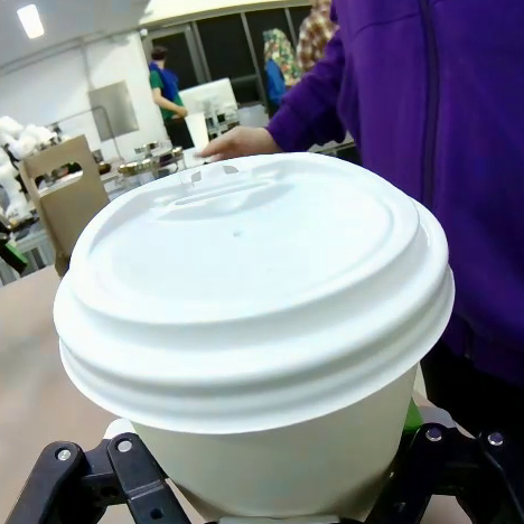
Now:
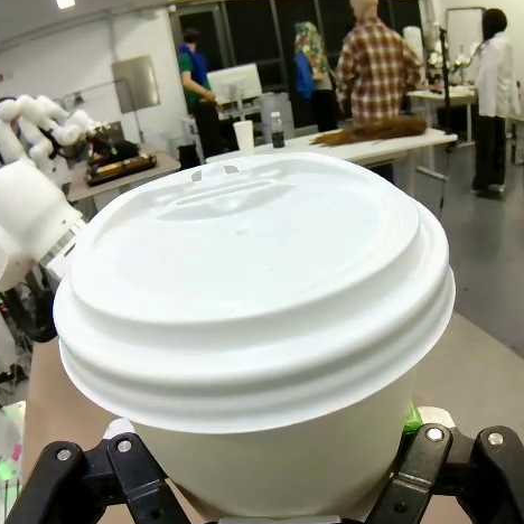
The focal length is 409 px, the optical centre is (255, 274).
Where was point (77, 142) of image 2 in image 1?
[33, 155]
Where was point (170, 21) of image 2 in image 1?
[143, 45]
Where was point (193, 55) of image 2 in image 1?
[162, 72]
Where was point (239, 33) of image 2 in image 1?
[212, 51]
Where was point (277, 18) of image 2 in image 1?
[249, 34]
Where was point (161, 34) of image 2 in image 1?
[135, 58]
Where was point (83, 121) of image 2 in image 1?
[38, 133]
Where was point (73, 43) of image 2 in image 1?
[48, 73]
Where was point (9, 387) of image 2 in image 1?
out of view
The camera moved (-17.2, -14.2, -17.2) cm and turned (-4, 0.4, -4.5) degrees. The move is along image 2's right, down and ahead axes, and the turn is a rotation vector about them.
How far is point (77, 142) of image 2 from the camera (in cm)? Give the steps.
Same point in image 1: (33, 155)
Lens distortion: too large to triangulate
Depth: about 203.4 cm
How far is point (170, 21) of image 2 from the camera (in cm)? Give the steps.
Same point in image 1: (143, 45)
Lens distortion: too large to triangulate
Depth: about 538.4 cm
